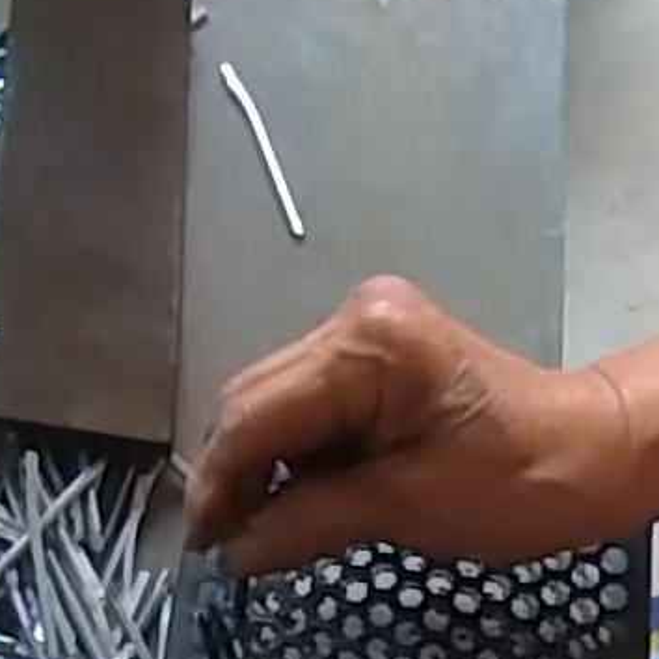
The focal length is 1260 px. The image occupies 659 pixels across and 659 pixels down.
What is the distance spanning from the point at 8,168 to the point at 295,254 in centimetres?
13.2

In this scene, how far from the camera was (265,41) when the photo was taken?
0.619 m

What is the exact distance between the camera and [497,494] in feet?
1.047

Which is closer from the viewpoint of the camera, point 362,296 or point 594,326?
point 362,296

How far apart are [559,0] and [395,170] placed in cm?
12.7

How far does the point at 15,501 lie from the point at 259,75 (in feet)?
0.792

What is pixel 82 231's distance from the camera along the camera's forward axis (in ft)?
1.816

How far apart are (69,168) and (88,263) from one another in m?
0.053

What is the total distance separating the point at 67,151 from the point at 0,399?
14.0cm

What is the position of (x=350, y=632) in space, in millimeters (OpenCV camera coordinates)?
(7, 94, 386)

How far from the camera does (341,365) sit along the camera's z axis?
0.319 m

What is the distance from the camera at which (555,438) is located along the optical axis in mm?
326

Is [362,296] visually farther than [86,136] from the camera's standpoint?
No

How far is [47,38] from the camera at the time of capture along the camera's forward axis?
597 millimetres

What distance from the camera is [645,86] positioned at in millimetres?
1258

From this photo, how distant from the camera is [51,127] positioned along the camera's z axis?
0.579 meters

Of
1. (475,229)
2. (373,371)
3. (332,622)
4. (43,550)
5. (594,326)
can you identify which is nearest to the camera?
(373,371)

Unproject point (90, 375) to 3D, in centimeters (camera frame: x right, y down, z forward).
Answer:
(-9.7, 1.8, 50.5)

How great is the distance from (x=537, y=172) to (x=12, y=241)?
0.769 feet

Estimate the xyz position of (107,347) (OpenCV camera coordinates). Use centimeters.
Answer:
(-9.2, 0.7, 51.7)

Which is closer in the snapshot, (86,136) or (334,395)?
(334,395)

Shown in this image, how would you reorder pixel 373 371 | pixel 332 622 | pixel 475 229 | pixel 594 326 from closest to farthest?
pixel 373 371 → pixel 332 622 → pixel 475 229 → pixel 594 326

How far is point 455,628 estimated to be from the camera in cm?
38.7
